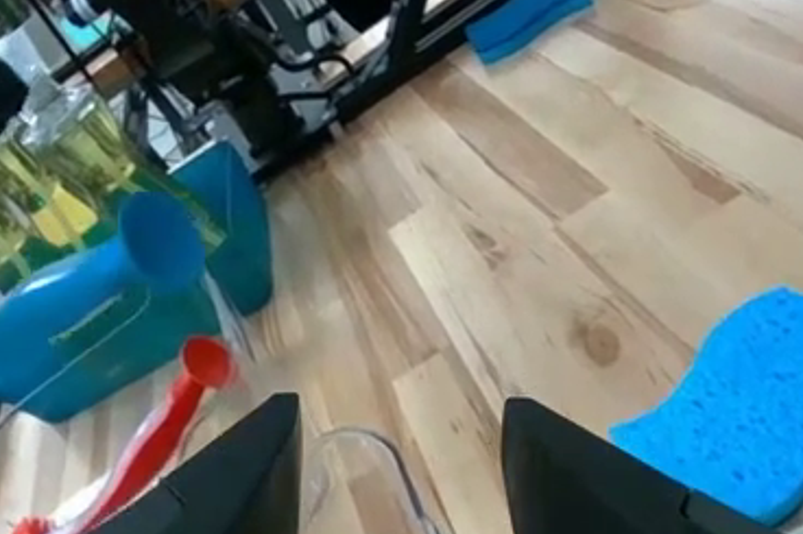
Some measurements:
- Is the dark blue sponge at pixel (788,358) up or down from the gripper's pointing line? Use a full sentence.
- To aim directly at the dark blue sponge at pixel (788,358), the end effector must shift, in its own frame, down.
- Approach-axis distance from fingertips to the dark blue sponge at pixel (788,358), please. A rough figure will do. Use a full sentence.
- The forward offset of the dark blue sponge at pixel (788,358) from the gripper's fingertips along the approach axis is 17 cm.
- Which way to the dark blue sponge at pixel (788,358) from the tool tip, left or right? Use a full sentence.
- The lateral correction needed for the dark blue sponge at pixel (788,358) is to the right.
